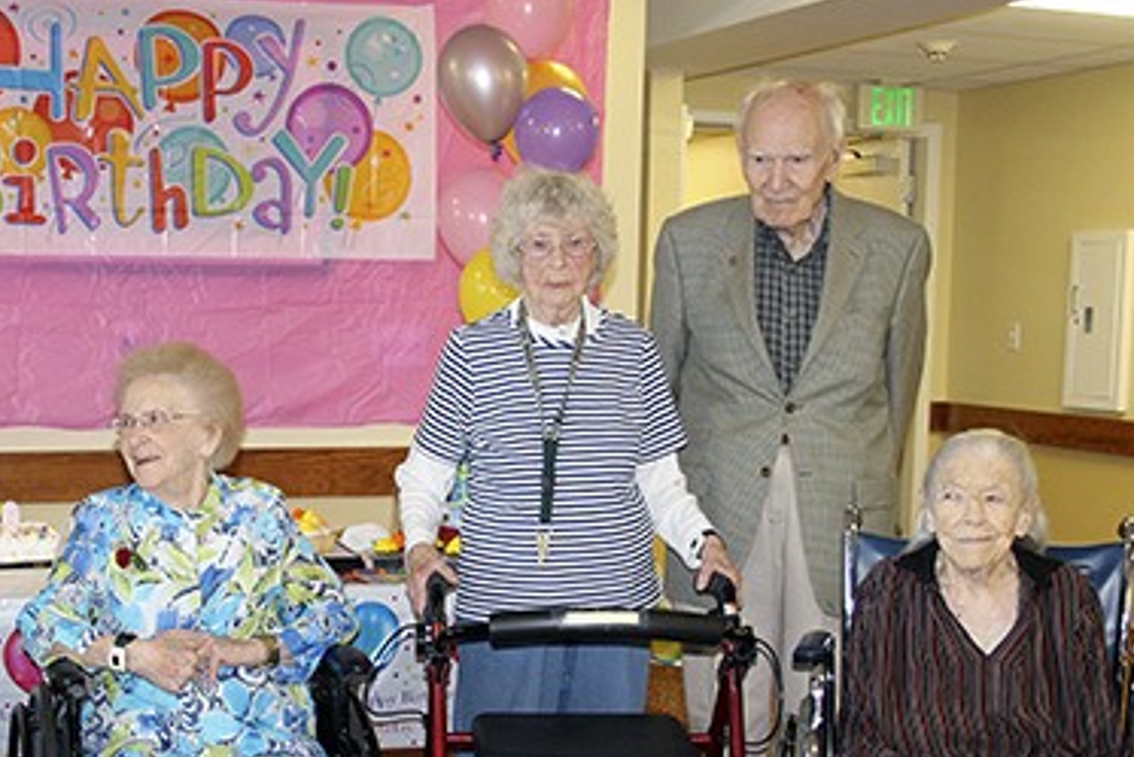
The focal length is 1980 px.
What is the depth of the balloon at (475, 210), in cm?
530.9
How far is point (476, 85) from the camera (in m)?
5.078
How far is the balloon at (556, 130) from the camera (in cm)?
510.5
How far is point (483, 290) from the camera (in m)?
5.203
